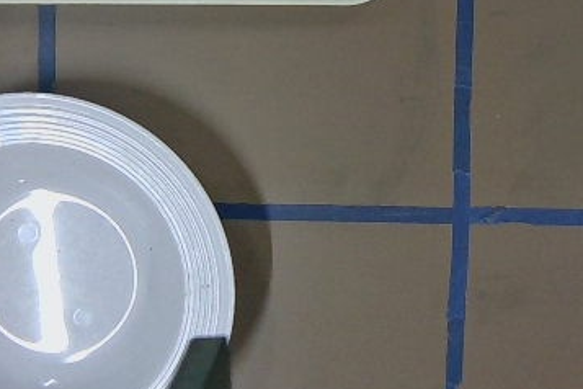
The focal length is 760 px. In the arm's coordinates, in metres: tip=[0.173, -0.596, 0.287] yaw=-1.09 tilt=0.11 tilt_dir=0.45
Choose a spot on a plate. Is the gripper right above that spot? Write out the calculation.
Plate: pixel (36, 257)
Spot straight below the gripper: (385, 184)
Error right in the picture ≈ -0.206 m
Error up in the picture ≈ -0.038 m
Picture right, in the arm's axes = (cos(yaw), sin(yaw)) = (cos(-1.09), sin(-1.09)) = (0.462, -0.887)
Picture up, in the arm's axes = (-sin(yaw), cos(yaw)) = (0.887, 0.462)
Move = error right × picture right + error up × picture up = -0.206 × (0.462, -0.887) + (-0.038) × (0.887, 0.462) = (-0.129, 0.165) m
Target = tip + move = (0.173, -0.596) + (-0.129, 0.165) = (0.044, -0.431) m
Length of the move = √((-0.129)² + 0.165²) = 0.209 m
Lined up (within 0.02 m)? 0.209 ≥ 0.02, so no
